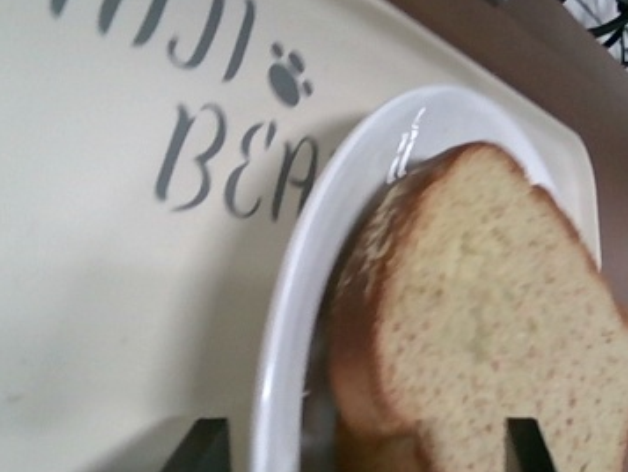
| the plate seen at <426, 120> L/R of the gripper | right |
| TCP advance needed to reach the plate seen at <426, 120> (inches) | 2.6 |
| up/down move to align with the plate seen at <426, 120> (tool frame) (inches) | up: 3.1 |
